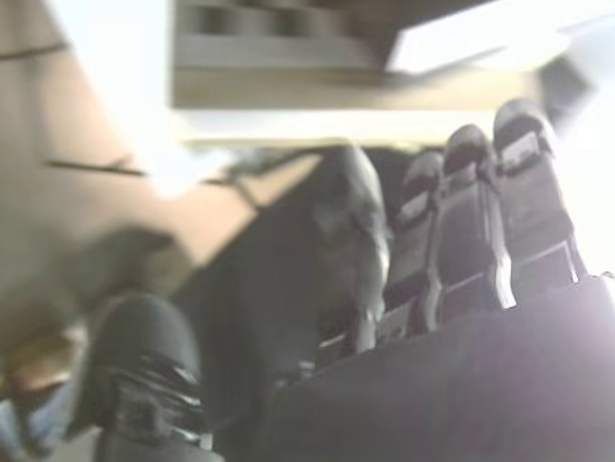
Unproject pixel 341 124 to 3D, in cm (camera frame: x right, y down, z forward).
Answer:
(1.6, -4.9, 21.4)

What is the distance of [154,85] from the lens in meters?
0.52

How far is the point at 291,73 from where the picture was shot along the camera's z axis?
0.688 ft

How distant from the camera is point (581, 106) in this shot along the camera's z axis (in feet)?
1.70

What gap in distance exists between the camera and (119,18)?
429mm

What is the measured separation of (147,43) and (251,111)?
1.055ft

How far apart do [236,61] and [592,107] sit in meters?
0.48

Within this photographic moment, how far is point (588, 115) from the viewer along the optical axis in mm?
517

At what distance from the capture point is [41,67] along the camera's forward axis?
1276 millimetres

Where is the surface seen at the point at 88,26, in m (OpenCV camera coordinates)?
(-0.180, -0.168, 0.419)

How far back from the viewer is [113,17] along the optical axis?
1.392ft

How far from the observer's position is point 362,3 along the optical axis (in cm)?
22.9

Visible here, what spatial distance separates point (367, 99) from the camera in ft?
0.69

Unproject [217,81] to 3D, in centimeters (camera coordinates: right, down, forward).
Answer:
(-3.7, -6.2, 20.3)
